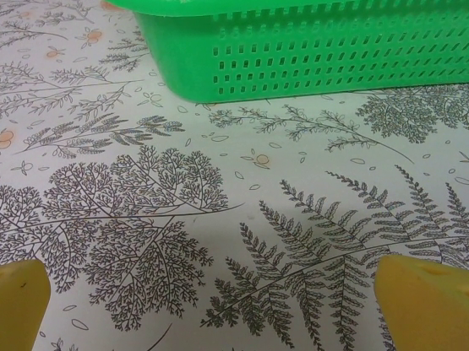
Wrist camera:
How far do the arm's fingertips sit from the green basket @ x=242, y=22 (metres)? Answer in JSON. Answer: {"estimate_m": 0.127}
